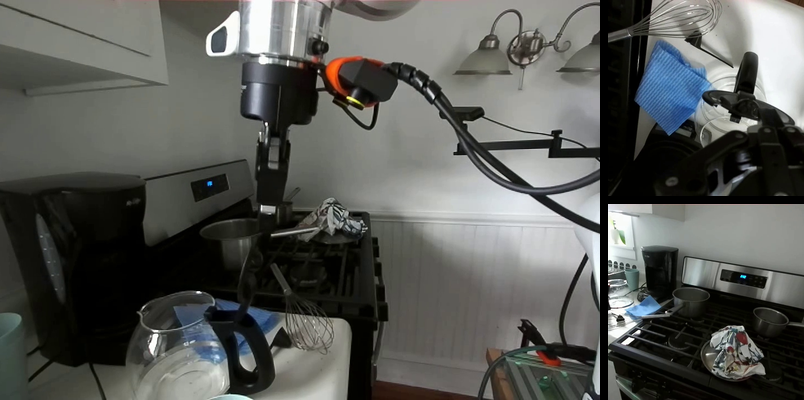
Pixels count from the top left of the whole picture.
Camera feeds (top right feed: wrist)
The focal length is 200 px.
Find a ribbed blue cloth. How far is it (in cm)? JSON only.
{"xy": [673, 84], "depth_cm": 46.9}
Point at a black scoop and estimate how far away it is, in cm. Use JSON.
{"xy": [695, 39], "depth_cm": 40.3}
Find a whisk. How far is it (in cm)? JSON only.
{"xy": [630, 32], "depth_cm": 37.5}
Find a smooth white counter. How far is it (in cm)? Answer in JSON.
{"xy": [779, 41], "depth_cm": 39.7}
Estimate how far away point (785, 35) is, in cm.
39.0
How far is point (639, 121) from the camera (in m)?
0.535
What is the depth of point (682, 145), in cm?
48.1
